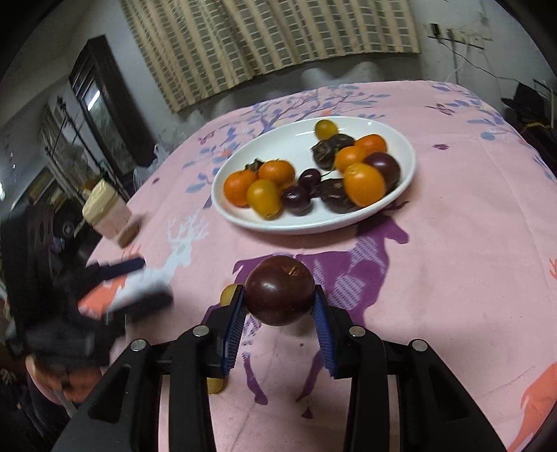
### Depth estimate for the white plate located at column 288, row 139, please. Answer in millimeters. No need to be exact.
around 332 mm

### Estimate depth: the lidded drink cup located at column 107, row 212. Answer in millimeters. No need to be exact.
around 286 mm

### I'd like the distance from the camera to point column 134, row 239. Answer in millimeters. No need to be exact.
around 336 mm

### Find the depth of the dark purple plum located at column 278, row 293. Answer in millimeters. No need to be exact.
around 106 mm

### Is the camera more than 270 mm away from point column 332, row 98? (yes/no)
yes

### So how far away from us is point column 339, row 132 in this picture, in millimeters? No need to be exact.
around 300 mm

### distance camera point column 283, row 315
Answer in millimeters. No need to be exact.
around 108 mm

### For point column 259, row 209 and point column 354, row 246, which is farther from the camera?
point column 259, row 209

